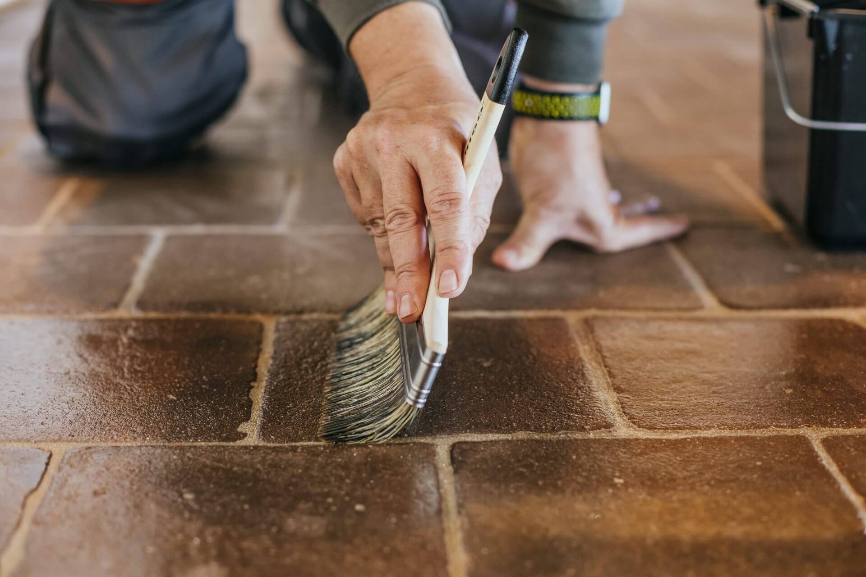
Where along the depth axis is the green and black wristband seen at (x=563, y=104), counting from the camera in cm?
89.8 cm
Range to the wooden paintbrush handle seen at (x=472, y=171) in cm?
65.7 cm
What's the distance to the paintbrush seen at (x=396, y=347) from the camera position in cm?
70.4 cm
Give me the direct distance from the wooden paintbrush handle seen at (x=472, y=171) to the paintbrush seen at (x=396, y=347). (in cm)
11.7 cm
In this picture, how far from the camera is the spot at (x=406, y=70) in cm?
73.6 cm
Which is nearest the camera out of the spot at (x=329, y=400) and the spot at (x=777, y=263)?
the spot at (x=329, y=400)
